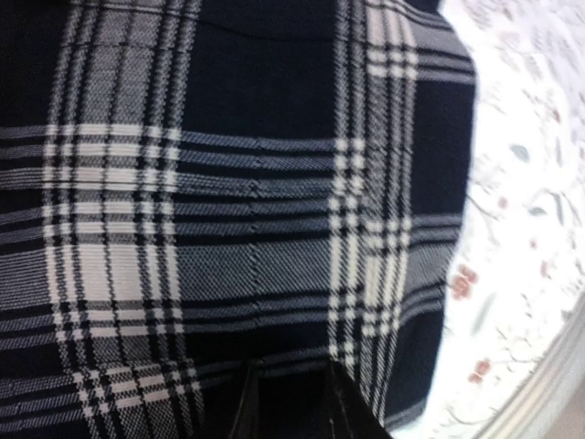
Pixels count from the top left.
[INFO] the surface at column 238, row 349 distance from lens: 3.6 in
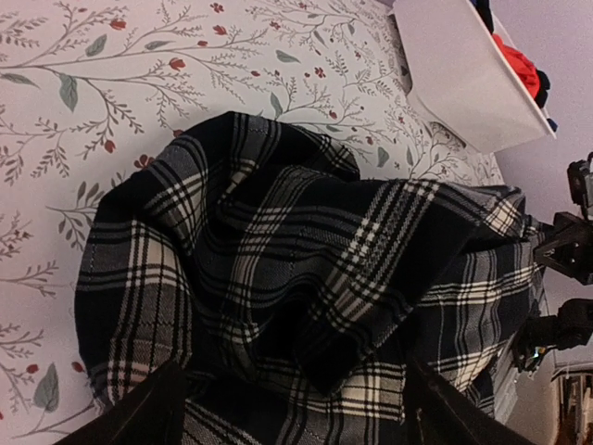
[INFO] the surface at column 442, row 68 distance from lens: 15.0 in
